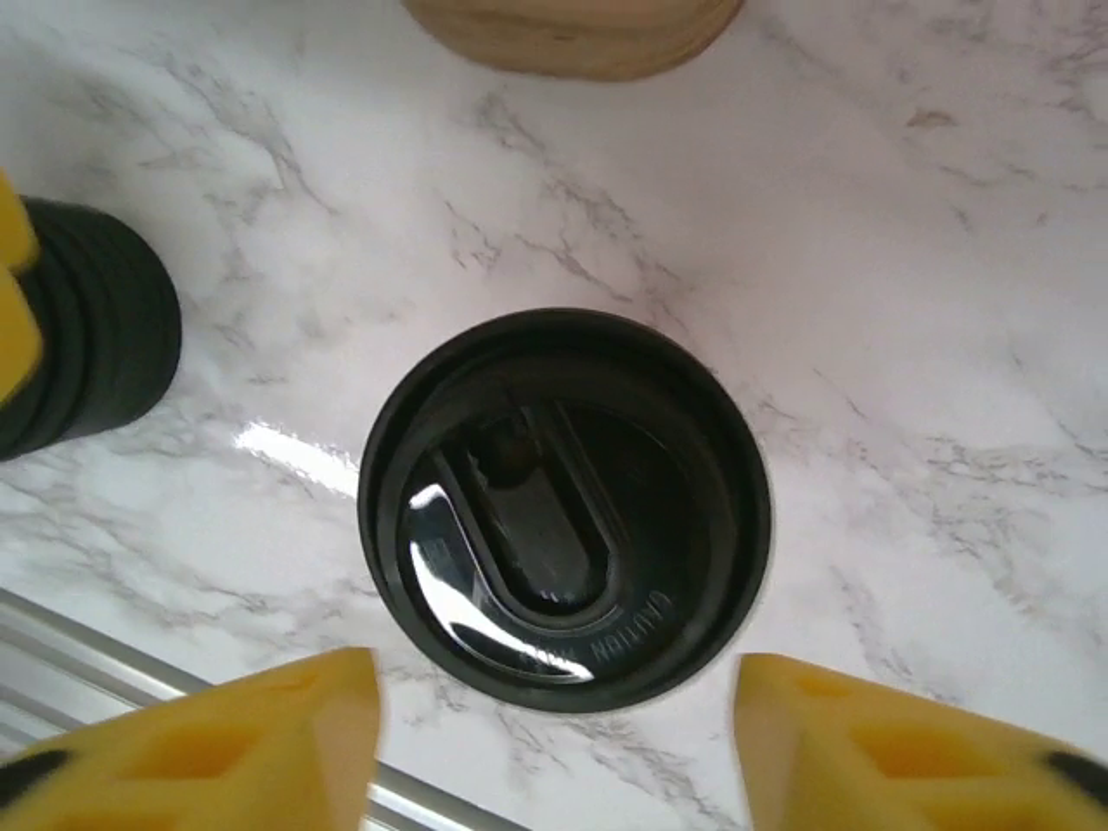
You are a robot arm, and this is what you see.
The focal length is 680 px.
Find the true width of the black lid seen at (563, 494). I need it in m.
It's about 0.083 meters across.
